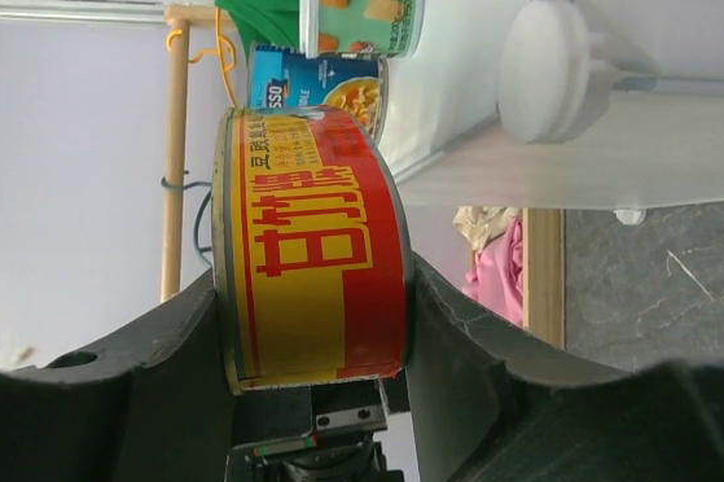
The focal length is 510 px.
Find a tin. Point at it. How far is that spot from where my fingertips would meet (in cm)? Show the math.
Where the fingertips would meet: at (321, 266), depth: about 14.9 cm
Tin: at (311, 259), depth: about 10.8 cm
Ahead = object depth - fingertip depth = 10.8 - 14.9 = -4.1 cm
Right of the fingertips: about -0.2 cm
Down from the fingertips: about -0.6 cm
Total distance = sqrt(ahead^2 + right^2 + down^2) = sqrt((-4.1)^2 + (-0.2)^2 + (-0.6)^2) = 4.1 cm
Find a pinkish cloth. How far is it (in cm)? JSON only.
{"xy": [496, 279], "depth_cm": 78.1}
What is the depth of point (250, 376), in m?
0.113
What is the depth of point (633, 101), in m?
0.142
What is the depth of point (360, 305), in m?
0.109
